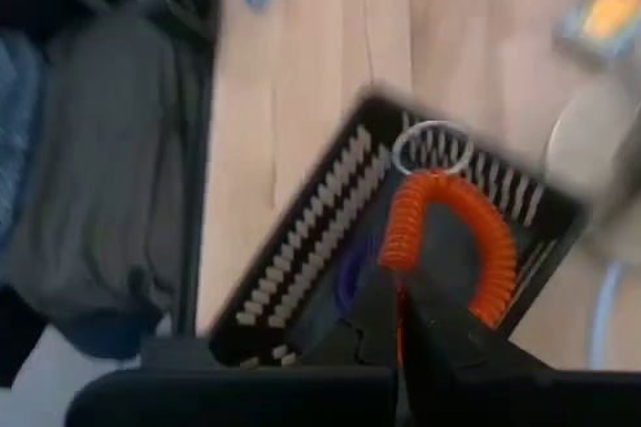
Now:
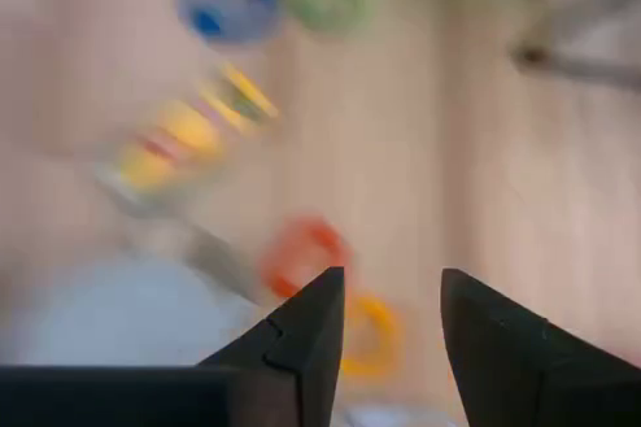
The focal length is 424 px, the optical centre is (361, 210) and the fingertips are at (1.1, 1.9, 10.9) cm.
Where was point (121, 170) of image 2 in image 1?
[582, 14]
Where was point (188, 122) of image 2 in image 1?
out of view
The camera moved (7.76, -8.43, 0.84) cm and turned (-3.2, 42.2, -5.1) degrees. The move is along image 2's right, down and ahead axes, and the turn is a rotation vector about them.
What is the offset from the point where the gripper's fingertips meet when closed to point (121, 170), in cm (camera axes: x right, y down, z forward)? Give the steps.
In image 1: (582, 14)
Lens distortion: small
Without the rotation = (582, 14) rotated by (3.2, -42.2, 5.1) degrees = (268, 10)
Shift in y = 10 − 170 = -160 px
Pixels from centre = 10 − 210 = -200 px
Depth = (focal length × move down − pixels from centre × move ahead) ÷ shift = (424 × (-8.43) − (-200) × 0.84) ÷ (-160) = (-3574.32 − (-168)) ÷ (-160) = -3406.32 ÷ (-160) = 21.3 cm
Right of the camera ≈ -12.3 cm
Down from the camera ≈ -2.0 cm
Offset = (right, down, depth) − fingertips = (-12.3, -2.0, 21.3) − (1.1, 1.9, 10.9) = (-13.4, -3.9, 10.4) cm
If I closed now, would that point be between the fingertips? no
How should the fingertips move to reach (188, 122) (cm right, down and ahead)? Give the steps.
In image 1: out of view, so can't triangulate
Depth ≈ 23.0 cm
Right of the camera = (x − centre x) × depth ÷ focal length = (188 − 361) × 23.0 ÷ 424 = -9.4 cm
Down from the camera = (y − centre y) × depth ÷ focal length = (122 − 210) × 23.0 ÷ 424 = -4.8 cm
Offset = (right, down, depth) − fingertips = (-9.4, -4.8, 23.0) − (1.1, 1.9, 10.9) = (-10.5, -6.7, 12.1) cm
If I closed now, would that point be between the fingertips? no
